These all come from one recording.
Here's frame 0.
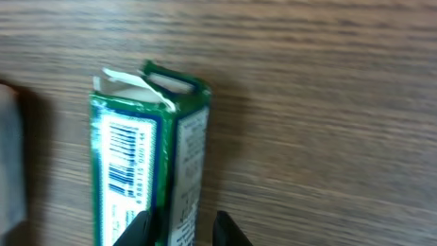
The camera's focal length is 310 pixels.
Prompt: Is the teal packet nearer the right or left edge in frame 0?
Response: left

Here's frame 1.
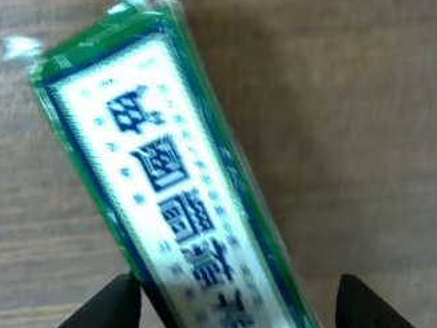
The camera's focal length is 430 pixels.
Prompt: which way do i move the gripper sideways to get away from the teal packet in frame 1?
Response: right

